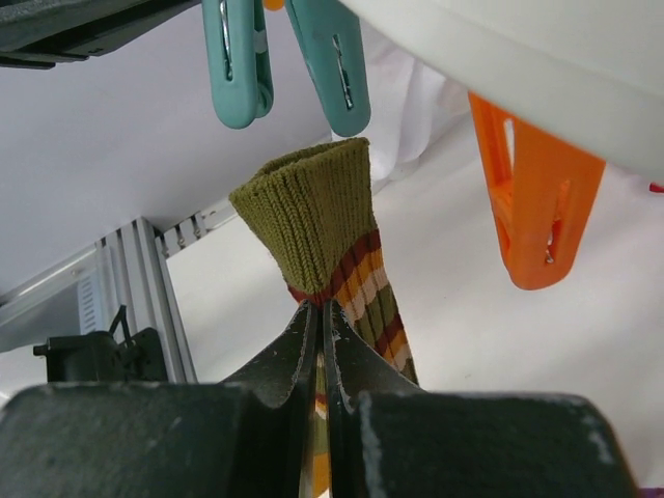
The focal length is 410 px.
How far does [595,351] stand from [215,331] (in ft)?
1.370

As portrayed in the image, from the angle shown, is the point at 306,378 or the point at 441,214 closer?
the point at 306,378

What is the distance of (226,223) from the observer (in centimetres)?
59.9

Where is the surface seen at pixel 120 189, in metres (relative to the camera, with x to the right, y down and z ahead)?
(-0.315, -0.094, 0.602)

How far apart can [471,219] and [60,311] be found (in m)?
0.610

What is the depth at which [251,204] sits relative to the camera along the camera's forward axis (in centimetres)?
13.5

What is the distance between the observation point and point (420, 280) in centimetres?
46.1

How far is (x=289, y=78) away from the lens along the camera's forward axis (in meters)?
0.573

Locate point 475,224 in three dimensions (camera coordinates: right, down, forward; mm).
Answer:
(167, -32, 473)

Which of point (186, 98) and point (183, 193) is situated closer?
point (186, 98)

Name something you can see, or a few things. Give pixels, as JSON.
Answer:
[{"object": "orange clip", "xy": [534, 208]}]

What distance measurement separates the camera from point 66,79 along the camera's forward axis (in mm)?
467

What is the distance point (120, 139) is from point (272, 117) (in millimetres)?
212

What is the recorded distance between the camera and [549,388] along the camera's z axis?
372mm

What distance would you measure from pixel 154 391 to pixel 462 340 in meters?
0.418

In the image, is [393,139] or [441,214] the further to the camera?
[441,214]

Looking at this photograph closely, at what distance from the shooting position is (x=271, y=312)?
1.648 ft

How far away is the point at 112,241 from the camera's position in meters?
0.651
